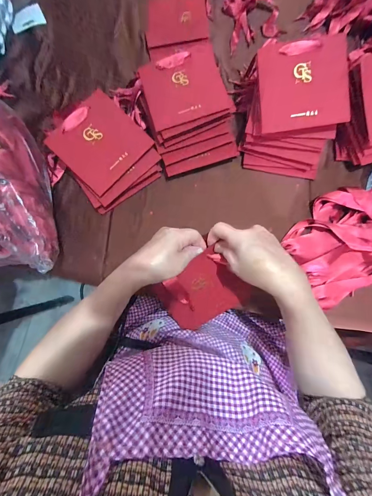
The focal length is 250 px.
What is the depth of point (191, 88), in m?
0.44
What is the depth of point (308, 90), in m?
0.41
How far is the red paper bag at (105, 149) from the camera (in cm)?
44.3
